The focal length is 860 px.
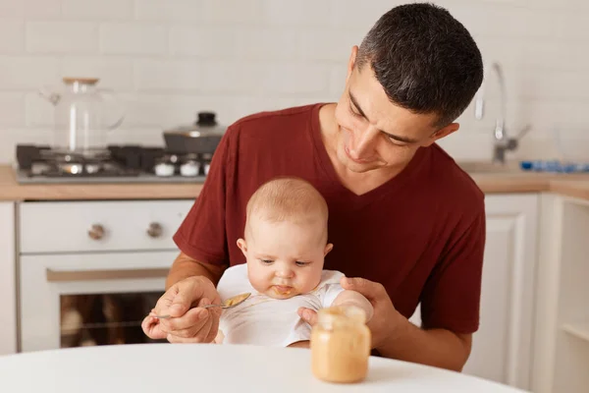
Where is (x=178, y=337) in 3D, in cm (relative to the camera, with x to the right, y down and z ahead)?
(-20, 25, 149)

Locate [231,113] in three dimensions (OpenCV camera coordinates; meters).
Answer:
(-0.24, -0.32, 3.30)

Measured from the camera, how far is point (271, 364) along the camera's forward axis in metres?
1.26

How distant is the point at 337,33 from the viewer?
3.38 meters

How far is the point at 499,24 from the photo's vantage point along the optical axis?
3.55 meters

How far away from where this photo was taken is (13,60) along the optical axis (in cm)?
307

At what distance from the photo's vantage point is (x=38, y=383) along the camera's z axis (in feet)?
3.84

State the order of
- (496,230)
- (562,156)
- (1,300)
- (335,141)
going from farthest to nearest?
(562,156) > (496,230) > (1,300) > (335,141)

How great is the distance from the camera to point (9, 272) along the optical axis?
8.12 feet

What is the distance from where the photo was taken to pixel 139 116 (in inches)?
126

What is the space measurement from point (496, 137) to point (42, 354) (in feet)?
8.14

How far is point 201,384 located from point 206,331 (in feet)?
1.13

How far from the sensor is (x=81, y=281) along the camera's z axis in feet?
8.45

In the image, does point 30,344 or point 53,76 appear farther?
point 53,76

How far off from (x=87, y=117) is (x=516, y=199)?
1476mm

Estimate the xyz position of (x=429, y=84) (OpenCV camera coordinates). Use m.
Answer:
(0.23, -0.19, 1.48)

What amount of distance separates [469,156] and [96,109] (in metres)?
1.58

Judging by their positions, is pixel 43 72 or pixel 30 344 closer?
pixel 30 344

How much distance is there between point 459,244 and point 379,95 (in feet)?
1.64

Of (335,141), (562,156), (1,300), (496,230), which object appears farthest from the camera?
(562,156)

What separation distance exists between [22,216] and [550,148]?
227 centimetres

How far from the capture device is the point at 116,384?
1.17 meters

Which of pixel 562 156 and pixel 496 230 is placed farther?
pixel 562 156
